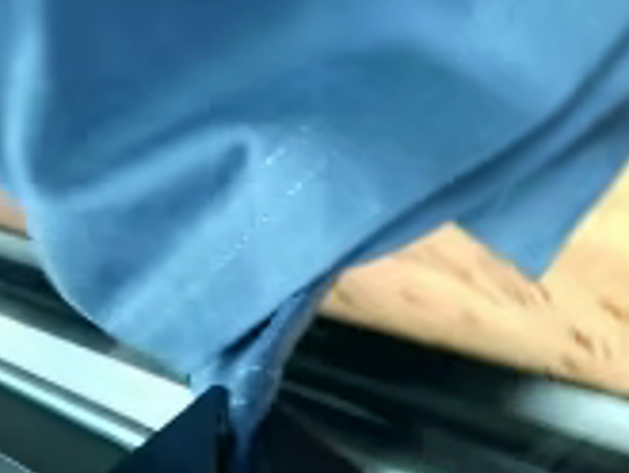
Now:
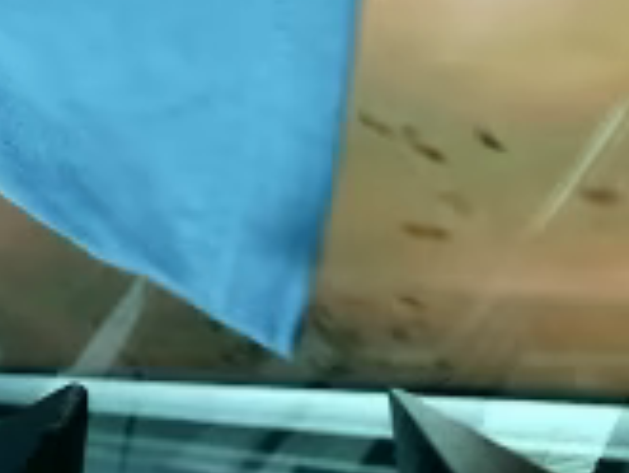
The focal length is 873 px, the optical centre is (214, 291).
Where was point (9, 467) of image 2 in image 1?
on the gripper
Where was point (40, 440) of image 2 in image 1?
on the gripper
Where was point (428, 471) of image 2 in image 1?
on the gripper
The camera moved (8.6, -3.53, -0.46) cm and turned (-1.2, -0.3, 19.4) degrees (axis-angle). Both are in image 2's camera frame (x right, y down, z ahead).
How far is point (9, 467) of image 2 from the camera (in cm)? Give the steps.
Same point in image 1: it moves with the camera, so can't triangulate
Depth by eye ≈ 15.2 cm
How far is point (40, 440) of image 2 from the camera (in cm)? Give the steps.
Same point in image 1: it moves with the camera, so can't triangulate
Depth by eye ≈ 16.6 cm
